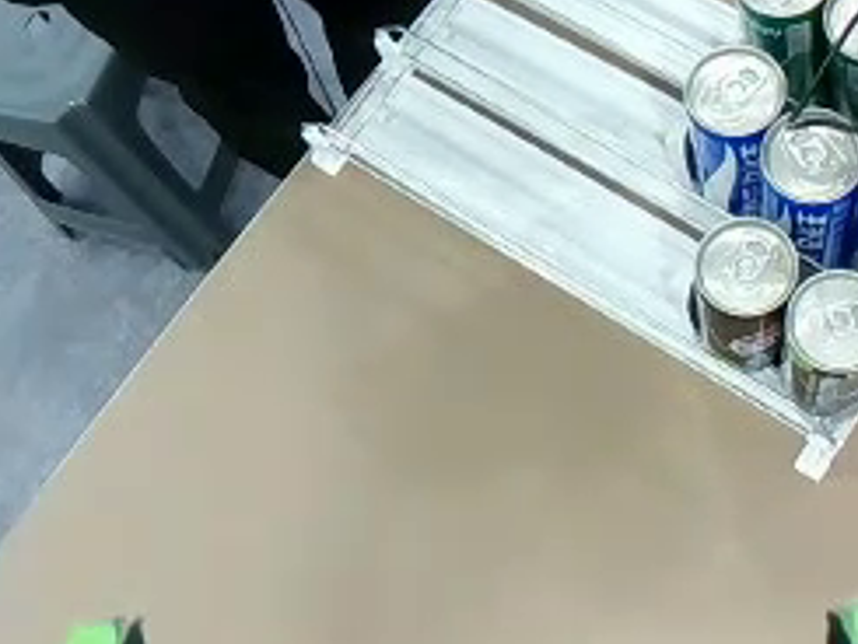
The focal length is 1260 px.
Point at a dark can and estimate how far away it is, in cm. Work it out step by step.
Location: (747, 260)
Edges: (696, 281), (784, 301)
Size in the image = √((784 - 696)² + (301 - 281)²) = 90 px
Actual size ≈ 4.5 cm
Distance = focal length × actual size / size in the image = 1260 × 4.5 / 90 = 63.0 cm
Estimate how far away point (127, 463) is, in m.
0.78
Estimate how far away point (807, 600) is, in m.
0.67
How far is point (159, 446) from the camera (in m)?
0.78
